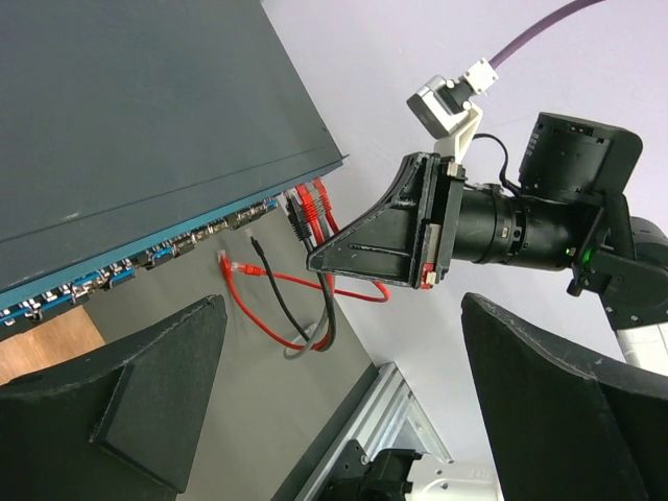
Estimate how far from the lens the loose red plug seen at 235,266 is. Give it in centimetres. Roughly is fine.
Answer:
about 62 cm
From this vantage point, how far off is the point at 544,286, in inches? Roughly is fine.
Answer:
about 26 in
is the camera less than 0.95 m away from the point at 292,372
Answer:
yep
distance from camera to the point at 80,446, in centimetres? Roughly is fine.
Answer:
about 7 cm
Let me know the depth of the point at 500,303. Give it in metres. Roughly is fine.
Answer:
about 0.71 m
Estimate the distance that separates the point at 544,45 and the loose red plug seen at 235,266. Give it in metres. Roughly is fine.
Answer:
about 0.55 m
